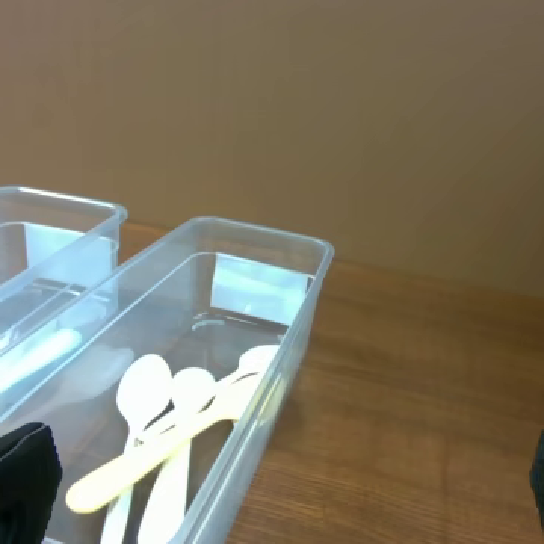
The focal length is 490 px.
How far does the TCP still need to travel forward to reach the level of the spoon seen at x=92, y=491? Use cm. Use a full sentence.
The spoon seen at x=92, y=491 lies ahead of the gripper tips, along the gripper axis, by 11.9 centimetres.
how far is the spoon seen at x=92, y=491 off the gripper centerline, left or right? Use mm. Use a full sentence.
To line the gripper up with the spoon seen at x=92, y=491, it needs to move 111 millimetres to the left.
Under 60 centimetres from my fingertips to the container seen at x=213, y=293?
yes
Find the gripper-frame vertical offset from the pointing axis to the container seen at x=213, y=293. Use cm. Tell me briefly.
Shift 14.0 centimetres down.
